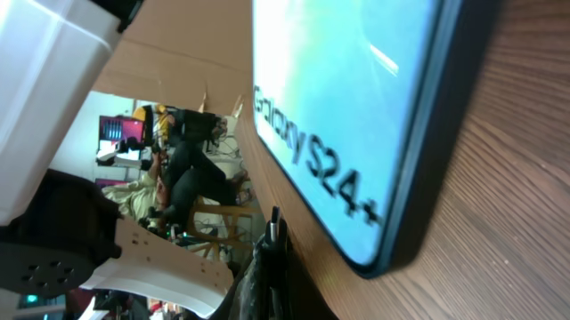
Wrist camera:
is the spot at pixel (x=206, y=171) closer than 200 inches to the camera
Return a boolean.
true

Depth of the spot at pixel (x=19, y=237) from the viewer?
8.7 inches

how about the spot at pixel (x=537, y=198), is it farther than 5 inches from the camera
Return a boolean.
true

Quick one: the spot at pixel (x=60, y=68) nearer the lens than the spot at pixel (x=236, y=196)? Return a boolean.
true

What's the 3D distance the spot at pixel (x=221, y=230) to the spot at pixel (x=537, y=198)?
109.7 inches

